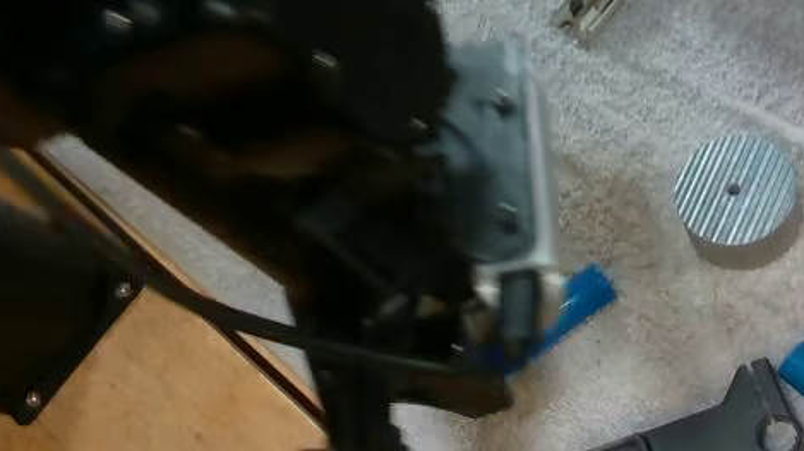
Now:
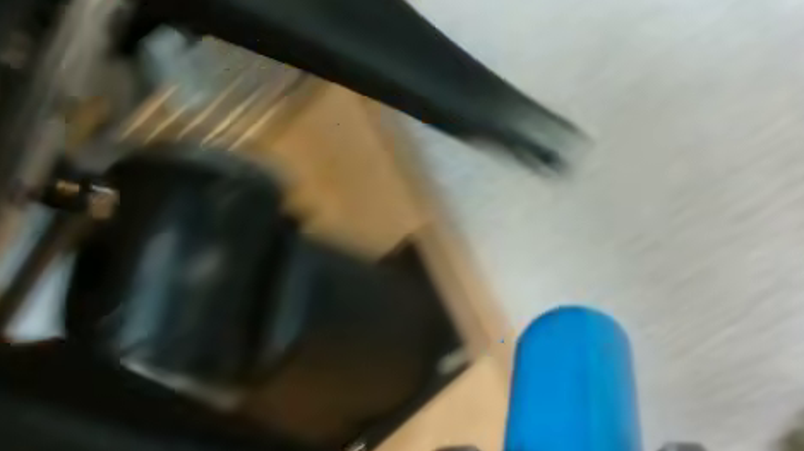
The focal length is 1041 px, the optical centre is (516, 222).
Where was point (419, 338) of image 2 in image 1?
[86, 276]
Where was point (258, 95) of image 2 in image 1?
out of view
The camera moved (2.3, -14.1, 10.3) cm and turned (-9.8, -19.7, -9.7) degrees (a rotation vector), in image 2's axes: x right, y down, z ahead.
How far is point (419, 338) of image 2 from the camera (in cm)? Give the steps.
In image 1: (86, 276)
Lens distortion: small
Without the rotation = (86, 276) rotated by (9.8, 19.7, 9.7) degrees = (475, 60)
Shift in y = 60 - 338 = -278 px
Pixels from centre = 60 - 222 = -162 px
Depth = (focal length * move down - pixels from centre * move ahead) / shift = (1041 * (-14.1) - (-162) * 10.3) / (-278) = (-14678.1 - (-1668.6)) / (-278) = -13009.5 / (-278) = 46.8 cm
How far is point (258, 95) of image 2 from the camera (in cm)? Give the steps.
In image 1: out of view, so can't triangulate
Depth by eye: about 59.4 cm
